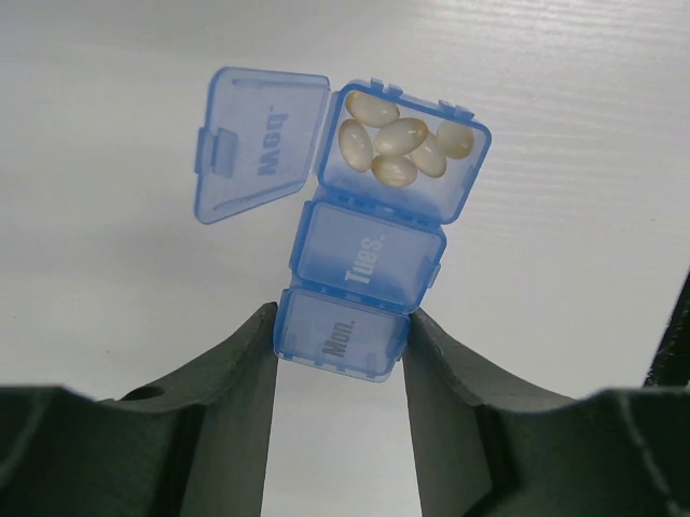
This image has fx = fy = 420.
Pixel (639, 263) is it farther from camera than pixel (408, 265)? Yes or no?
Answer: yes
Roughly how much farther back than pixel (353, 41) is pixel (76, 326) in cm? Just the number.
Answer: 7.9
Pixel (23, 329) closer than pixel (464, 86)? Yes or no?
Answer: no
